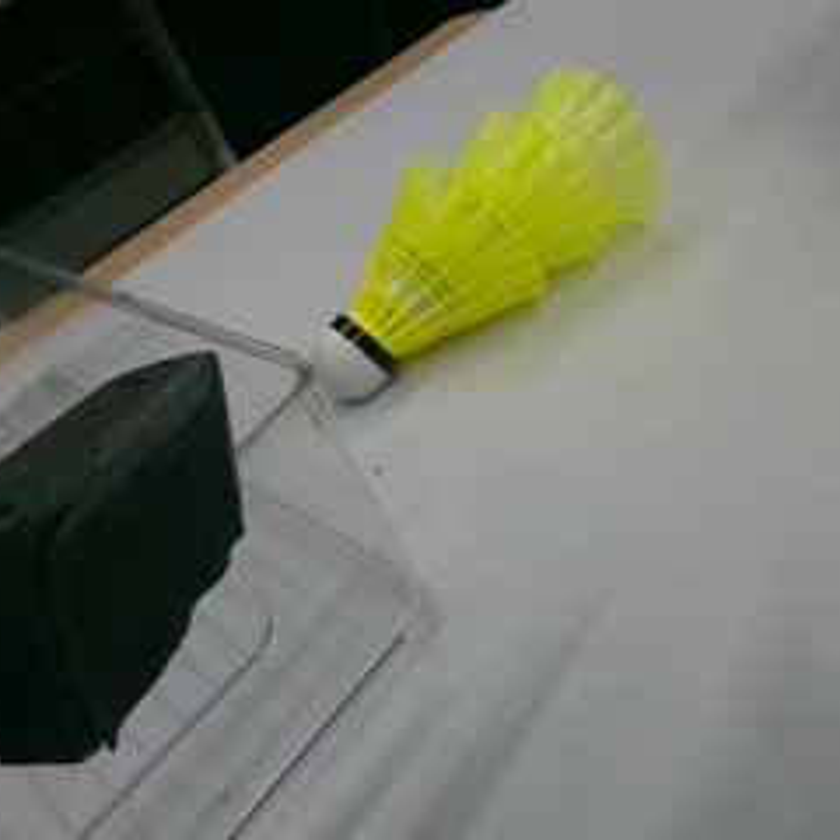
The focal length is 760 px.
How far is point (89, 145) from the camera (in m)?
1.53
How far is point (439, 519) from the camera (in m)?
0.22
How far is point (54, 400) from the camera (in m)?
0.32
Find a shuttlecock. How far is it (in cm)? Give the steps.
Position in the image: (551, 183)
Edge pixels: (329, 326), (638, 120)
Size in the image = √((638 − 329)² + (326 − 120)²) = 371 px
Physical size ≈ 13.2 cm
Depth = focal length × physical size ÷ size in the image = 760 × 13.2 ÷ 371 = 27.0 cm
